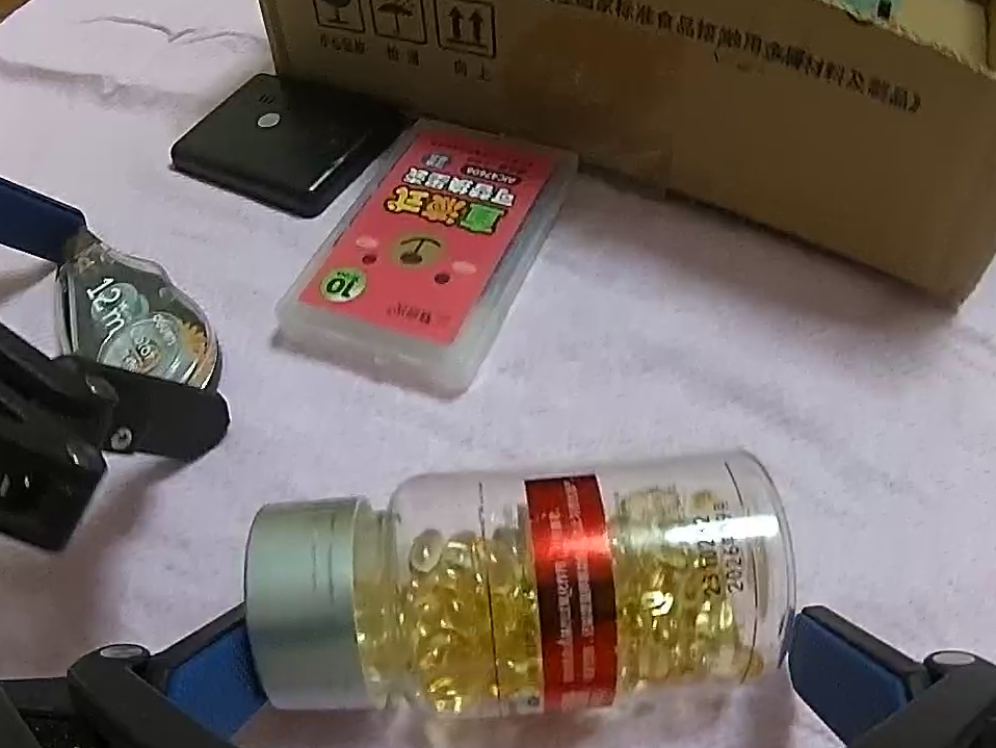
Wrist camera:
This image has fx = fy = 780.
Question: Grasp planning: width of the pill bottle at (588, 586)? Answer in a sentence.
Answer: For the pill bottle at (588, 586), the width is 4.3 cm.

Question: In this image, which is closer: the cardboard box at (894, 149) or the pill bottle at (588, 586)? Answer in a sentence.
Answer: Comparing the cardboard box at (894, 149) with the pill bottle at (588, 586), the nearer to the camera is the pill bottle.

